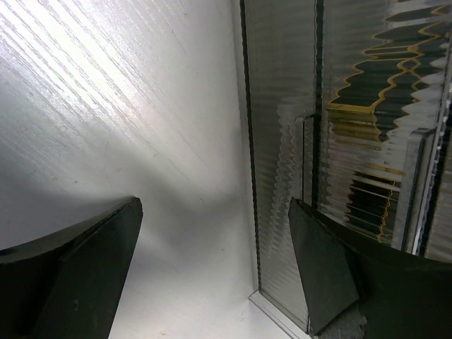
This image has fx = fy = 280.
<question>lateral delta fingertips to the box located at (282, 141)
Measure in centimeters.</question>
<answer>right 3.8</answer>
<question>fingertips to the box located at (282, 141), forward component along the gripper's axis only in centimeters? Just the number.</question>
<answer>3.1</answer>
